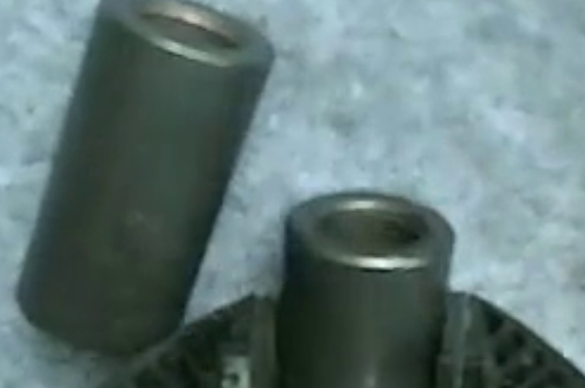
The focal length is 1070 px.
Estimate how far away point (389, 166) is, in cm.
11.8
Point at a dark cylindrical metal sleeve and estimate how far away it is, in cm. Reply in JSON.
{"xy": [176, 69], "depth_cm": 9.9}
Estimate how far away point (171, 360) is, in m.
0.110
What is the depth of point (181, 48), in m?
0.099
